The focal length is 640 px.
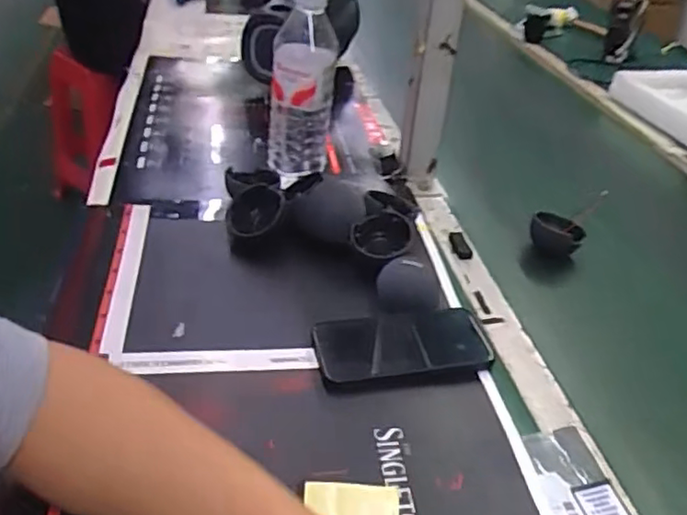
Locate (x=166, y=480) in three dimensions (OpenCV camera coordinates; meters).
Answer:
(-0.095, 0.120, 0.344)

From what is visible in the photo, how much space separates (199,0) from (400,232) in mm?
956

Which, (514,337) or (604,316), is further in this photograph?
(604,316)

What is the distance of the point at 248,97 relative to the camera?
991 mm

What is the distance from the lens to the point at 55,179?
1.940 meters

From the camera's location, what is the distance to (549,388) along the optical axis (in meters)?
0.526

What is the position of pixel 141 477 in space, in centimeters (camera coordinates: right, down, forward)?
(-11.0, 12.0, 35.1)

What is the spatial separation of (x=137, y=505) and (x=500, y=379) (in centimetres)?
29.8

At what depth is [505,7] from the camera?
1.943 m

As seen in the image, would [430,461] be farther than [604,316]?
No

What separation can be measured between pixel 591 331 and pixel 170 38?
0.875 m

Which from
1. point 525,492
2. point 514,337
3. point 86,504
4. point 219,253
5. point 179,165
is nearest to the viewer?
point 86,504

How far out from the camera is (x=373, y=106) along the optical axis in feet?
3.312

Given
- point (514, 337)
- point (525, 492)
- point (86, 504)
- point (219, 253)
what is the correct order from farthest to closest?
point (219, 253), point (514, 337), point (525, 492), point (86, 504)

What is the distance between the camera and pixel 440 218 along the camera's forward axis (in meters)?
0.746

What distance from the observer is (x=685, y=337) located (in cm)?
64.1

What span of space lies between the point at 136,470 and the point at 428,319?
286 millimetres

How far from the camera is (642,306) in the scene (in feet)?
2.168

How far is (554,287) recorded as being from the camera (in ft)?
2.247

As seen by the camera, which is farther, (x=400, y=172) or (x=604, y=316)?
(x=400, y=172)

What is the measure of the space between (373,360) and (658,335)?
13.11 inches

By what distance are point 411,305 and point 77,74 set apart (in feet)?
5.153

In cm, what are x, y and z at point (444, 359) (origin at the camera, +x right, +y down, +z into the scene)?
(8.5, 8.5, 53.0)
